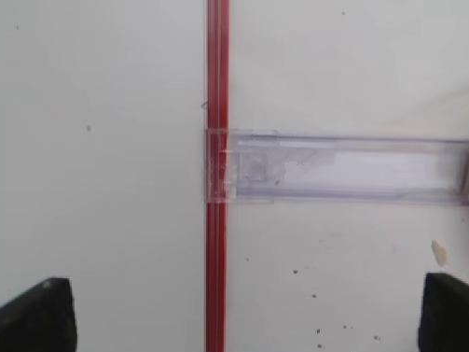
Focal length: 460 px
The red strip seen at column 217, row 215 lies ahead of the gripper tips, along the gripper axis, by 12.5 centimetres.
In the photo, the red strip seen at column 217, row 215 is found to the left of the gripper.
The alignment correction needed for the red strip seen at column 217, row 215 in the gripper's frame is 1.5 centimetres to the left and 2.6 centimetres down.
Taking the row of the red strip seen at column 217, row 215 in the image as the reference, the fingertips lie below it.
